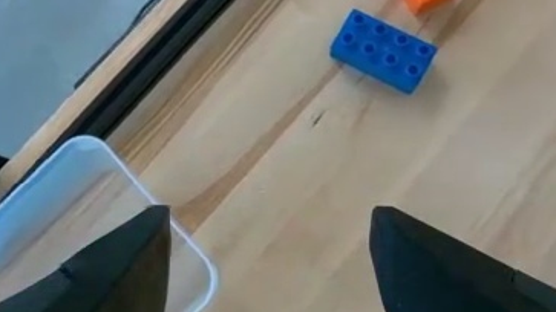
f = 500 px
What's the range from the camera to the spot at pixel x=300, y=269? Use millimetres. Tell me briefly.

Approximately 335 mm.

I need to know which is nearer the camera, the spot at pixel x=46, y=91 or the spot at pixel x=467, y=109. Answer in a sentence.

It looks like the spot at pixel x=467, y=109 is nearer.

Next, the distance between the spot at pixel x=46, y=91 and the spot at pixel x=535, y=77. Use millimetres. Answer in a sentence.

It comes to 1213 mm.

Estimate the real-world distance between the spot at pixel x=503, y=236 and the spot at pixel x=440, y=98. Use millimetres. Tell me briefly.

Approximately 100 mm.

